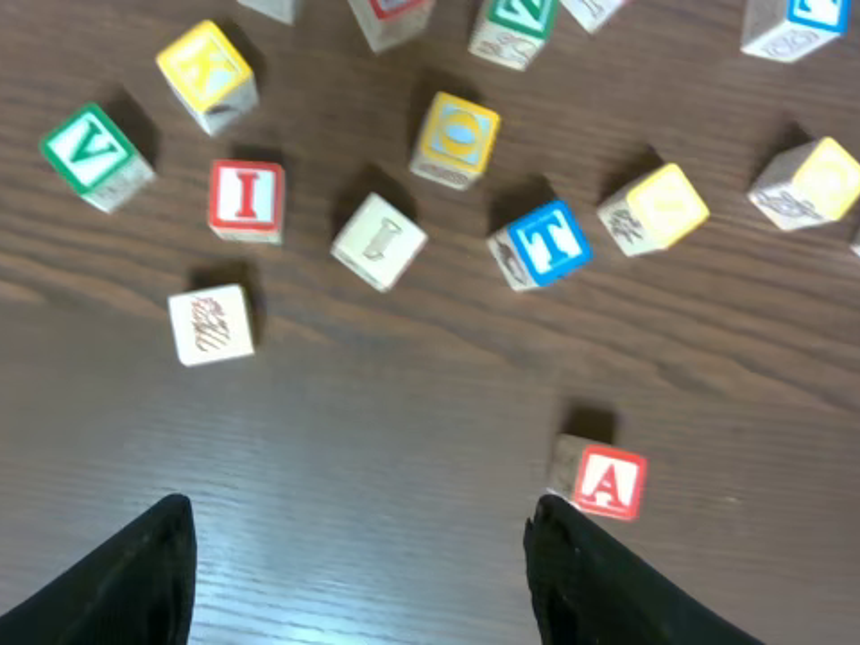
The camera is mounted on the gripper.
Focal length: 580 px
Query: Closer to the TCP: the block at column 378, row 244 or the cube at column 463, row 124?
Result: block
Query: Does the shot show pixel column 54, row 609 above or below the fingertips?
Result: below
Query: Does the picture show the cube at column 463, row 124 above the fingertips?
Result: yes
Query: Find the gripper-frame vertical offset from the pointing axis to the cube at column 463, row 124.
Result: up by 3.8 cm
